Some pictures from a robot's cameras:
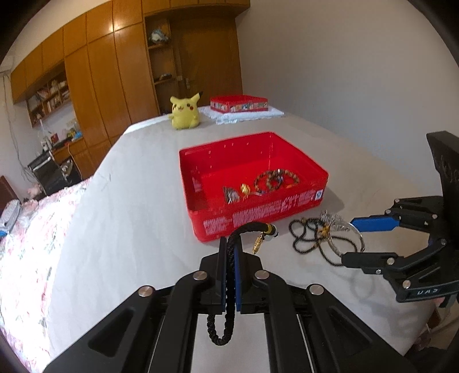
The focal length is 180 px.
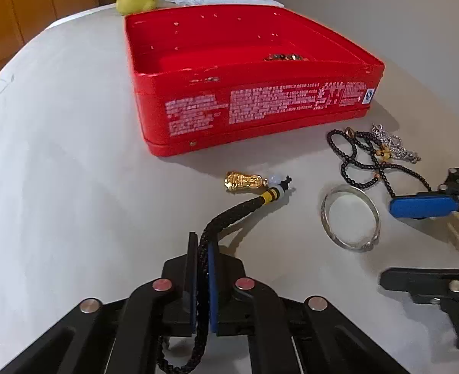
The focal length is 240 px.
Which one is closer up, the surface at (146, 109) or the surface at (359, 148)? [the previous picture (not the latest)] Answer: the surface at (359, 148)
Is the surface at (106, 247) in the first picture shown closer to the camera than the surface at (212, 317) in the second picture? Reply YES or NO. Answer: NO
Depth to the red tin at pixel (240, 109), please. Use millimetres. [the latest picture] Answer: around 160 millimeters
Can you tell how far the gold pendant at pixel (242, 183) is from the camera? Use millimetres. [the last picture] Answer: around 156 millimeters
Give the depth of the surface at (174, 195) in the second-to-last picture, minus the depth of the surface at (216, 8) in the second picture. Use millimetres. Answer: 97 millimeters
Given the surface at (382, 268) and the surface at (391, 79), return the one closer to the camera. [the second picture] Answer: the surface at (382, 268)
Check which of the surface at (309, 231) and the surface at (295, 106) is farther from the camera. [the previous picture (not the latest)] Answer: the surface at (295, 106)
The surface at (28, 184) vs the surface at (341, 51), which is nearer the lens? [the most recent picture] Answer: the surface at (28, 184)
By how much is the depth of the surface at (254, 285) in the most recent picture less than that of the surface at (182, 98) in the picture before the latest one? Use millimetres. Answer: 2210 millimeters
